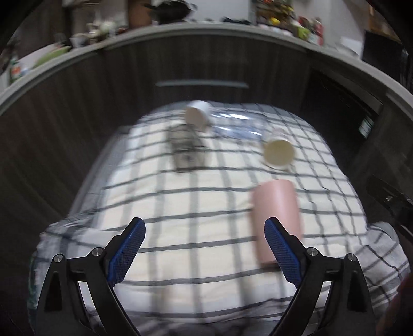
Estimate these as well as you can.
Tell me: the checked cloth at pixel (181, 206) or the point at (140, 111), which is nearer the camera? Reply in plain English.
The checked cloth at pixel (181, 206), by the look of it.
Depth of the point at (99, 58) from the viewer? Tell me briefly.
Estimated at 663 mm.
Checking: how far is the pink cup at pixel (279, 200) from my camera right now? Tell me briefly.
Close to 191 mm.
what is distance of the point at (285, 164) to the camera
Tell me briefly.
305 mm.
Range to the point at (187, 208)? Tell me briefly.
Approximately 257 mm.
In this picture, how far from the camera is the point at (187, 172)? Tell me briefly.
Estimated at 308 mm.
